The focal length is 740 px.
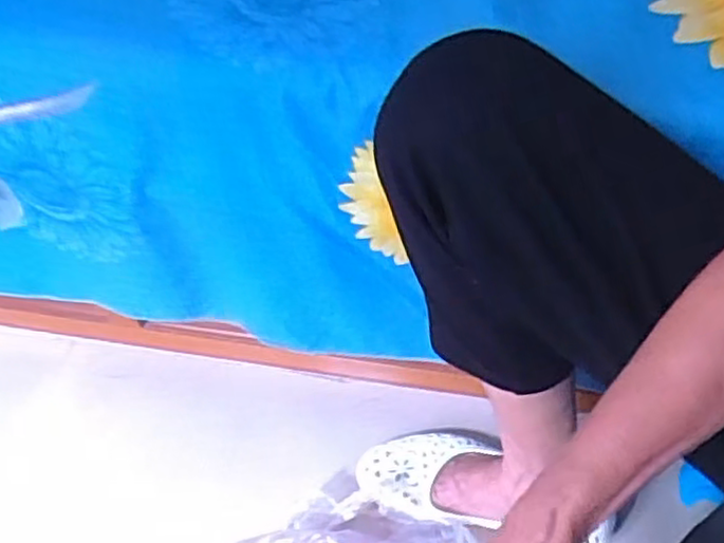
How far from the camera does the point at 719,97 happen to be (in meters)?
0.433

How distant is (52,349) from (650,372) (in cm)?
69.7

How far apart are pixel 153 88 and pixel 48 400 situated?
1.435 feet

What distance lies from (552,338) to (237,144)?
257 millimetres

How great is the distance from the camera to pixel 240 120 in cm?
51.8

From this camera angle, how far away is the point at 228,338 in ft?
2.563

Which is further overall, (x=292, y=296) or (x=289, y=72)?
(x=292, y=296)

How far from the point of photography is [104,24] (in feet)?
1.739

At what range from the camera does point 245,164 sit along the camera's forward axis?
0.538 m

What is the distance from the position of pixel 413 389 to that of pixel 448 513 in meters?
0.152

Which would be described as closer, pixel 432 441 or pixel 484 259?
pixel 484 259

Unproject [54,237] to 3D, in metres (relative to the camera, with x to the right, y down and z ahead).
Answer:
(-0.253, -0.027, 0.654)

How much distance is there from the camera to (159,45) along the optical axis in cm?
51.5

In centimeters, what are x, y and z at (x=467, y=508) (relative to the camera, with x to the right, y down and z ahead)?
(9.4, 21.0, 63.2)

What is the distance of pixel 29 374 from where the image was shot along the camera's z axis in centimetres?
83.3

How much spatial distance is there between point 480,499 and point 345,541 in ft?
0.404

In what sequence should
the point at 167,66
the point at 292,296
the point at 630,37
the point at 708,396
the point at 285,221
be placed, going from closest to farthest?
the point at 708,396
the point at 630,37
the point at 167,66
the point at 285,221
the point at 292,296

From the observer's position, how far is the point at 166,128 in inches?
21.12

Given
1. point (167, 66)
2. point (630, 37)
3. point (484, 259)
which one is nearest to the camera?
point (484, 259)

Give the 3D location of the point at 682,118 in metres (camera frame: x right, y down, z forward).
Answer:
(0.192, -0.092, 0.429)

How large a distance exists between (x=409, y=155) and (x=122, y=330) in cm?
52.3

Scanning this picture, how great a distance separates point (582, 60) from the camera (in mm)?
462

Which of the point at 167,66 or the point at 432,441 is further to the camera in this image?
the point at 432,441
